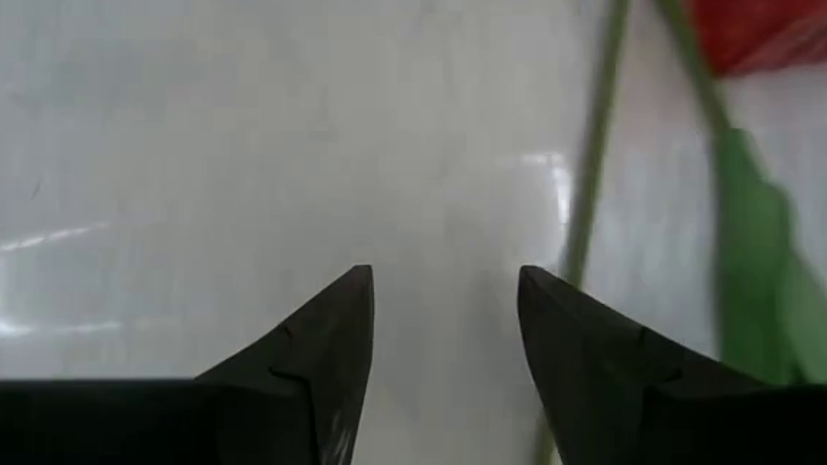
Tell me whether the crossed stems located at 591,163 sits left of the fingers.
no
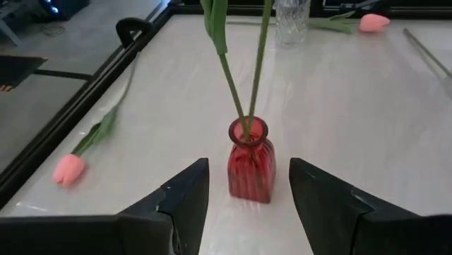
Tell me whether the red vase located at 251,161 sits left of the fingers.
no
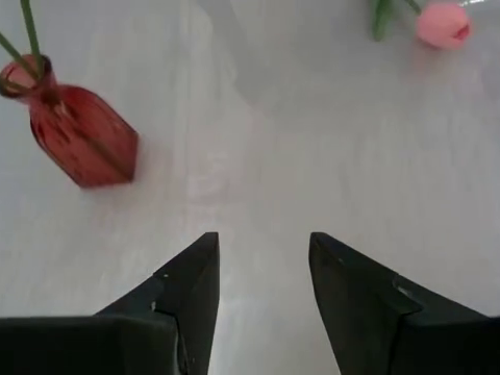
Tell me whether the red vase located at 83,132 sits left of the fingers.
yes
